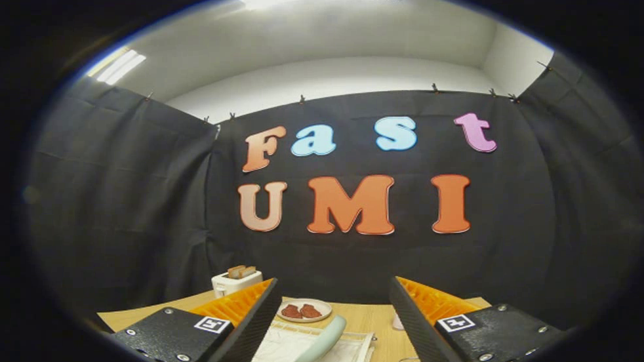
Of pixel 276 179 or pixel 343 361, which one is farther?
pixel 276 179

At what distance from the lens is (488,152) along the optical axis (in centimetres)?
70.8

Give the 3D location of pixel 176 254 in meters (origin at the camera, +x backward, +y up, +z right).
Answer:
(-0.917, -0.429, -0.810)

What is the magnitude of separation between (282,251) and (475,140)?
1023 millimetres

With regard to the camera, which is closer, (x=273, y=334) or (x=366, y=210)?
(x=273, y=334)

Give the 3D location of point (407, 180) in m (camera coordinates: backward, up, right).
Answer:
(-0.792, 0.011, 0.332)

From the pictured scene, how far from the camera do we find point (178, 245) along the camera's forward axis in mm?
942

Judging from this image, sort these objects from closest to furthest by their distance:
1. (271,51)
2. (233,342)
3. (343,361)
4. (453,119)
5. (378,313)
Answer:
1. (233,342)
2. (343,361)
3. (378,313)
4. (453,119)
5. (271,51)

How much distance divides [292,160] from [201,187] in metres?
0.603

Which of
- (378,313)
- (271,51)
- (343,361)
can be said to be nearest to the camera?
(343,361)

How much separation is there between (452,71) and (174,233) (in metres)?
2.226

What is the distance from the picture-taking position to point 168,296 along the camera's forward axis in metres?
0.788

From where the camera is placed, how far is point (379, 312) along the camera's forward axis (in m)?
0.623

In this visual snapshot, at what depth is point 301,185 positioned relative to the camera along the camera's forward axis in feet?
3.057

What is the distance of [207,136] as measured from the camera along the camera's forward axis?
123.0 centimetres

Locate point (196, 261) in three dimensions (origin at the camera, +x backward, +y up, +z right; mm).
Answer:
(-975, -487, -715)

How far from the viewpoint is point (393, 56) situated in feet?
4.600

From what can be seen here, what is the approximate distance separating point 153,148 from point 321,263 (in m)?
1.106

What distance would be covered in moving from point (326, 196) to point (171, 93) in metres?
2.442

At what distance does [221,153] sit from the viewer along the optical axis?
3.845 feet

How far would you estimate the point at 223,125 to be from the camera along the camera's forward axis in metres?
1.233

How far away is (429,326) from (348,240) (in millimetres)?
771
